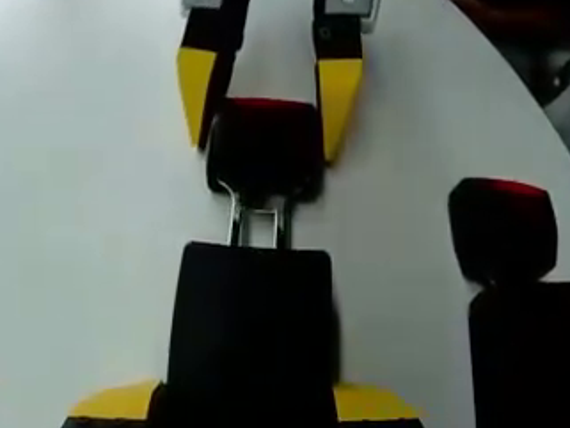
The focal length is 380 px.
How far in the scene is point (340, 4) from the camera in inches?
6.11

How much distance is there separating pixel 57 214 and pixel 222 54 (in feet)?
0.370

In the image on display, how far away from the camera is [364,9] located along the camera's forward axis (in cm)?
15.5

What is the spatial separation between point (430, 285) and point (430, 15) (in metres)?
0.273

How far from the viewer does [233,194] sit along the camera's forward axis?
6.34 inches

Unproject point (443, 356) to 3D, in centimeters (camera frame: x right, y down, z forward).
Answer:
(6.7, 5.9, 14.0)

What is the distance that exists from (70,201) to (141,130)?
0.056 m

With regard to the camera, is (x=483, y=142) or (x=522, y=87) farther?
(x=522, y=87)

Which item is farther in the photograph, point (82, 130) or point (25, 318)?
point (82, 130)

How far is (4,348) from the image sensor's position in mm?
120

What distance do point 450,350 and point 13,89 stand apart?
12.21 inches

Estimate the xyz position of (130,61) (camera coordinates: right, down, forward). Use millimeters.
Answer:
(-104, -105, 227)

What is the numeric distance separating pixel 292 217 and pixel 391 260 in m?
0.049

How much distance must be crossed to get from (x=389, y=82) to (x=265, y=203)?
131 mm

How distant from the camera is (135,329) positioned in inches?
5.33

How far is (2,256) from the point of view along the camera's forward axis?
143mm

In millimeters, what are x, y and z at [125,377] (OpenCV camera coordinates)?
(-59, 63, 124)

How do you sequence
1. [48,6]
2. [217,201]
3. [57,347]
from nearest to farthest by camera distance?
[57,347] → [217,201] → [48,6]

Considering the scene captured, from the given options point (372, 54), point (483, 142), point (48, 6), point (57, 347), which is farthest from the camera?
point (48, 6)

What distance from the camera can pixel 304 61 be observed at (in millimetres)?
237

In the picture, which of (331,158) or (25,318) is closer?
(25,318)

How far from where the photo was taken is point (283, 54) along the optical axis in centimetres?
24.0

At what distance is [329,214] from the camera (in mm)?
173
